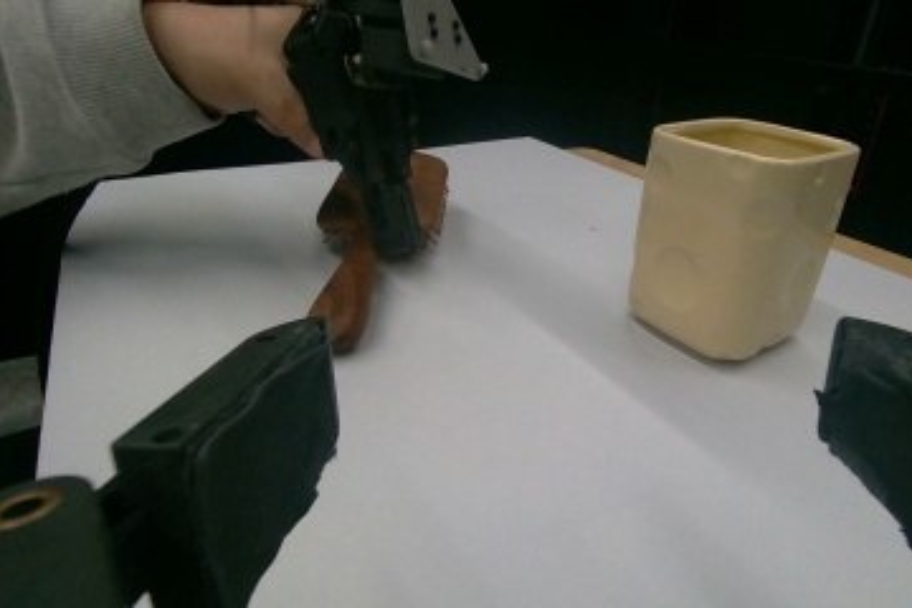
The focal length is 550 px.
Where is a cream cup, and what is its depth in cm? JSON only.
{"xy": [738, 234], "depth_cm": 25.1}
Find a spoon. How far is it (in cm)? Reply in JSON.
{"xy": [355, 277], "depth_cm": 30.3}
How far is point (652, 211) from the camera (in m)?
0.287
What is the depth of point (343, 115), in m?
0.295
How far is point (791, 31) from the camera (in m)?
1.434
